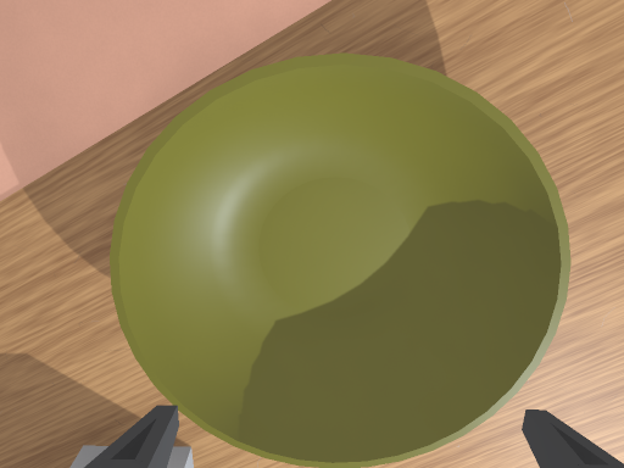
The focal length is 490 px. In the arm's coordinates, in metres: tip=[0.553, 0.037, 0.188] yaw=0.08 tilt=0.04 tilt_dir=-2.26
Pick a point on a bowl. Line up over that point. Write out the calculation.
Bowl: pixel (340, 261)
Going straight down, the gripper lands at: (337, 239)
Error right in the image ≈ 0.001 m
Error up in the image ≈ -0.010 m
Image right, in the arm's axes = (cos(yaw), sin(yaw)) = (cos(0.08), sin(0.08)) = (0.997, 0.080)
Image up, in the arm's axes = (-sin(yaw), cos(yaw)) = (-0.080, 0.997)
Move = error right × image right + error up × image up = 0.001 × (0.997, 0.080) + (-0.010) × (-0.080, 0.997) = (0.002, -0.010) m
Goal = tip + move = (0.553, 0.037) + (0.002, -0.010) = (0.555, 0.027) m
Length of the move = √(0.002² + (-0.010)²) = 0.010 m
Lined up before moving (within 0.02 m)? 0.010 < 0.02, so yes
